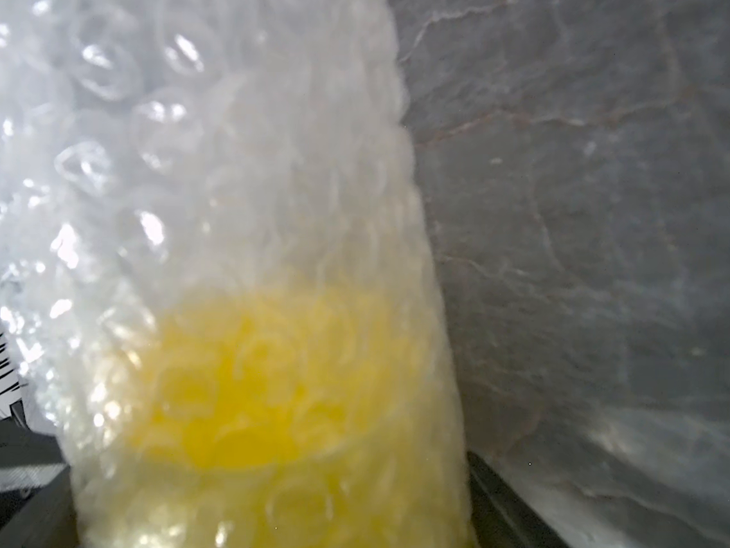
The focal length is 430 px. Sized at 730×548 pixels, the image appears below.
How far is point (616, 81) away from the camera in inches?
3.31

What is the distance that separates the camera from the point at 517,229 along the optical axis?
3.95 inches

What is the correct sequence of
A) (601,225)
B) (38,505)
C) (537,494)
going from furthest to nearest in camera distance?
(537,494) → (601,225) → (38,505)

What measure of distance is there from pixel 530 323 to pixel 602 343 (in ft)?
0.04

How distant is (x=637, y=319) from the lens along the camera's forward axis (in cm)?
9.3

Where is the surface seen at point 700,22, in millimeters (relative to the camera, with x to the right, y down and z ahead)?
(51, -37, 77)

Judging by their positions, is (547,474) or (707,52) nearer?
(707,52)

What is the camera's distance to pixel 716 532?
0.10 metres

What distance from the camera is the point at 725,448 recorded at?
9.2cm

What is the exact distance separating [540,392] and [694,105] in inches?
2.31

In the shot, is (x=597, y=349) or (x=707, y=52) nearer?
(x=707, y=52)

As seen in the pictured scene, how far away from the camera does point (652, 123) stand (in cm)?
8.3

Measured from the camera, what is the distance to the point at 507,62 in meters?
0.09

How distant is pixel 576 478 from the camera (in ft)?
0.35

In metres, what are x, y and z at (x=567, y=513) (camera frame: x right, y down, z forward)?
(0.042, 0.048, 0.112)

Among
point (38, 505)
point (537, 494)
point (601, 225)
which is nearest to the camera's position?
point (38, 505)

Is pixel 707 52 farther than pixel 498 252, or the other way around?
pixel 498 252

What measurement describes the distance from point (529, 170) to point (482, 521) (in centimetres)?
6.4

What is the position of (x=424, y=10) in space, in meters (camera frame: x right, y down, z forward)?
(0.013, -0.056, 0.097)

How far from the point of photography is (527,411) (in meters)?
0.11

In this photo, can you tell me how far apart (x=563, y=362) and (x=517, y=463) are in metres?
0.03

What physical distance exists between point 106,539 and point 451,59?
109mm

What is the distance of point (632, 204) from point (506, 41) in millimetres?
37
